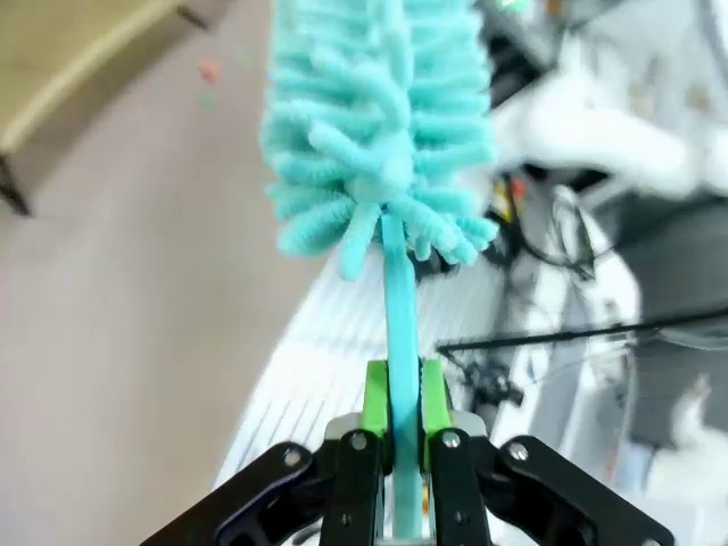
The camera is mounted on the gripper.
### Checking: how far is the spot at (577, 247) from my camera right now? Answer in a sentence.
The camera is 107.0 centimetres from the spot at (577, 247).

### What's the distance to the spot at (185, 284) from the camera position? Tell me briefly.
Around 49.5 centimetres.

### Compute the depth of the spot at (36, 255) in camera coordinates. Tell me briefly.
Estimated at 39.3 centimetres.

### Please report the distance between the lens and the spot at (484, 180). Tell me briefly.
Looks like 87.5 centimetres.

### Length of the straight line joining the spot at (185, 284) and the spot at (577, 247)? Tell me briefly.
Roughly 101.9 centimetres in a straight line.

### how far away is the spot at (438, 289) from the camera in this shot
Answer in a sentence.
Its depth is about 91.5 centimetres.

